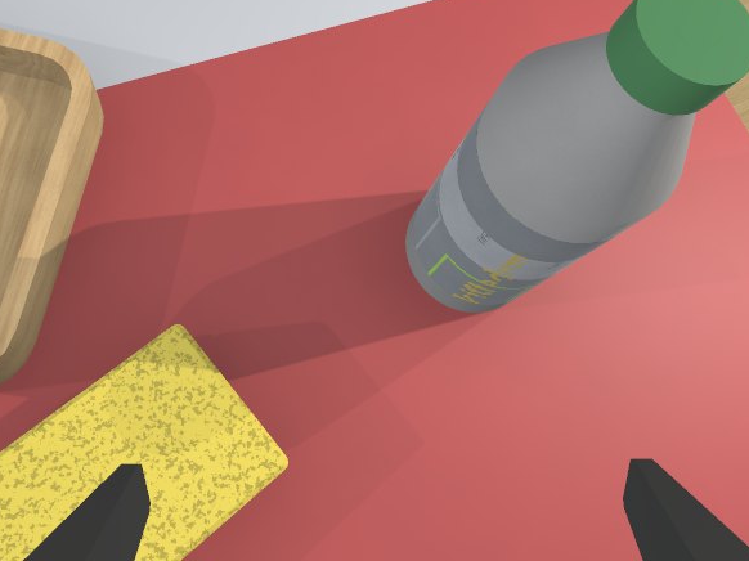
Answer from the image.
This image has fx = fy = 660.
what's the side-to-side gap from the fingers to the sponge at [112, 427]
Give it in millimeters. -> My estimate is 90 mm left.
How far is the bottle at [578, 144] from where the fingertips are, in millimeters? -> Looks like 98 mm.
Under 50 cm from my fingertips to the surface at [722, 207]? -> Yes.
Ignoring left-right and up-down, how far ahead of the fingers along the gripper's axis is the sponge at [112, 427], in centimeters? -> About 7.4 cm, forward only.
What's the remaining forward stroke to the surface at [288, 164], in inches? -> 7.2 in or so.
